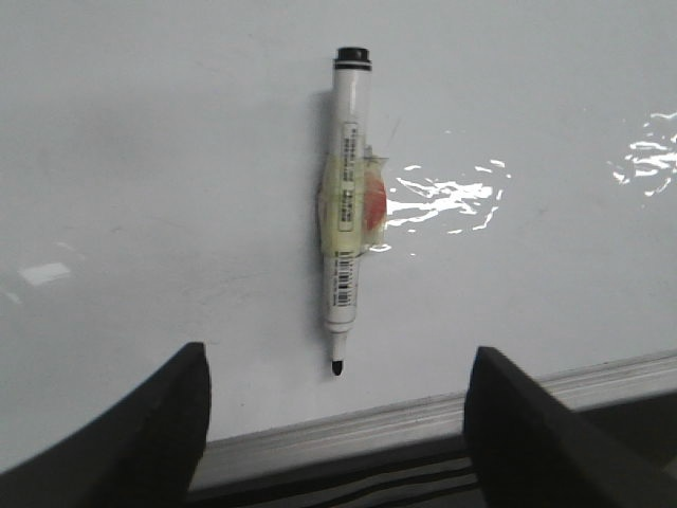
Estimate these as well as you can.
> The gripper tips — how far from the marker? Answer in a sentence.
It's 0.106 meters.
